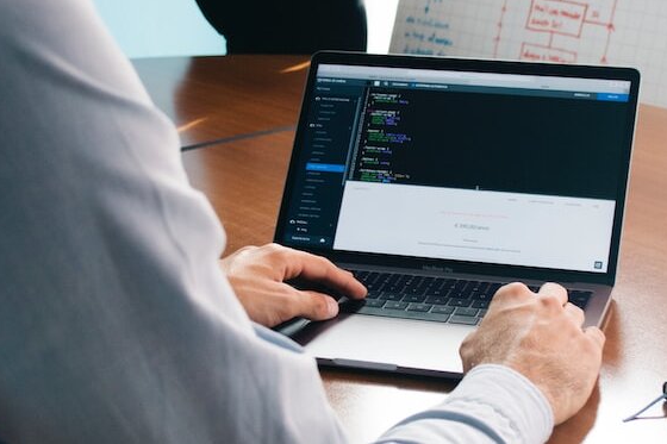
How long is the screen bezel in actual size?
Options: 0.3 m | 0.7 m | 0.5 m | 1.2 m
0.3 m

Planning a pinch grasp on the laptop: how wide is it?
Options: 0.2 m | 0.3 m | 0.4 m
0.3 m

The laptop keyboard @ [432, 296] from the screen bezel @ [485, 69], distance? A rough figure will do.
0.2 m.

From the camera, how far is the screen bezel?
Options: 5.9 m | 2.8 m | 0.7 m | 1.4 m
1.4 m

How far away does the laptop keyboard sit from the point where this was shot?
Options: 1.3 m | 4.6 m | 2.4 m
1.3 m

What's the camera depth reading for the laptop?
Options: 1.3 m | 0.4 m | 0.2 m | 0.7 m
1.3 m

